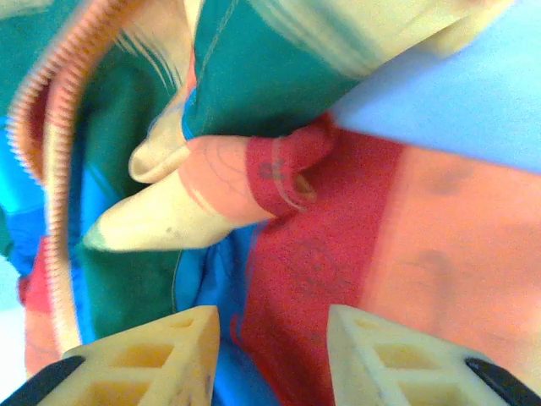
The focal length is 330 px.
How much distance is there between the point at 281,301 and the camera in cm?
15.6

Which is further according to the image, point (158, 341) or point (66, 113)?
point (66, 113)

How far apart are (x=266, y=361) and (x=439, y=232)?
0.099 meters

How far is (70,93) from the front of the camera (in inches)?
5.22

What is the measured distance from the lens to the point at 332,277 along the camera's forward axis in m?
0.143

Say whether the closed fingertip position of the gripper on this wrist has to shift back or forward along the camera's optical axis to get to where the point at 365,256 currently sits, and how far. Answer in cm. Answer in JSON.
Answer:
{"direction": "forward", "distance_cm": 4.1}

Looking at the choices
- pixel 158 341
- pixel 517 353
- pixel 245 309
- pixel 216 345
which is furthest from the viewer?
pixel 245 309

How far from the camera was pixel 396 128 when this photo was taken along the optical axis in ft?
0.393

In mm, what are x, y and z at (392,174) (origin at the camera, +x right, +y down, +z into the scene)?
(46, -11, 124)

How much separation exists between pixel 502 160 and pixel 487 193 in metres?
0.012

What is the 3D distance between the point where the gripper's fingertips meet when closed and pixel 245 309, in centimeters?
7.3

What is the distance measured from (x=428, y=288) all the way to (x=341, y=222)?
41mm

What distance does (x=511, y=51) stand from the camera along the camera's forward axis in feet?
0.329

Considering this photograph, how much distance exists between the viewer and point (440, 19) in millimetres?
83

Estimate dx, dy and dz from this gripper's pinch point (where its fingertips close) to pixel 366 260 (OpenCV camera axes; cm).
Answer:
(3.8, -1.0, 4.2)

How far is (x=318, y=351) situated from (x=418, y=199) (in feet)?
0.269

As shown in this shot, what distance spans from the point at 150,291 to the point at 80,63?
9.7 cm

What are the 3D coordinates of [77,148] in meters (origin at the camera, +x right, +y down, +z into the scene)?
(-0.083, -0.024, 0.143)

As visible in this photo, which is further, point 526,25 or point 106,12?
point 106,12

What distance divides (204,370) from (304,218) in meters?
0.080

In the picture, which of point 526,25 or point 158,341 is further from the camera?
point 526,25

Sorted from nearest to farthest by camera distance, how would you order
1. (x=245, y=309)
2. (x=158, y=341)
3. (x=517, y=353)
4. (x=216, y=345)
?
(x=158, y=341) < (x=216, y=345) < (x=517, y=353) < (x=245, y=309)

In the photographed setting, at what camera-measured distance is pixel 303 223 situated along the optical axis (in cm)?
14.4

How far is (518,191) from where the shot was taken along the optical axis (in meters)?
0.107

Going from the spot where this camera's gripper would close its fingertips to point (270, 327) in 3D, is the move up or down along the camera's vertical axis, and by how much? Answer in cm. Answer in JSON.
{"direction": "down", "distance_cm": 2.6}

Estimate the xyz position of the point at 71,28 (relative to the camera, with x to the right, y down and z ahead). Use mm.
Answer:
(-73, -65, 122)

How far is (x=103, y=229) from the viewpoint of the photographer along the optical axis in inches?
5.07
